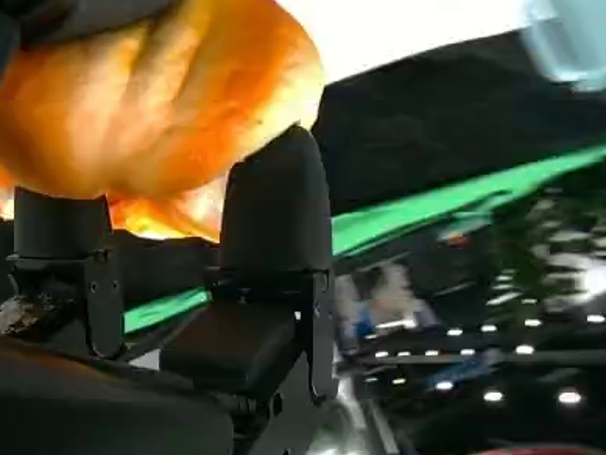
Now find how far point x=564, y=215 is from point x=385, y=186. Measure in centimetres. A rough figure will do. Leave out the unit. 363
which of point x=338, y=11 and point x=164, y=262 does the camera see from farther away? point x=164, y=262
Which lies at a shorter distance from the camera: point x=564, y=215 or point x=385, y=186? point x=385, y=186
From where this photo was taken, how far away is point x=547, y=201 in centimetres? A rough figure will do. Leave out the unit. 414
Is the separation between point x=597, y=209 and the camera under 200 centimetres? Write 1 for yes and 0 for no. 0
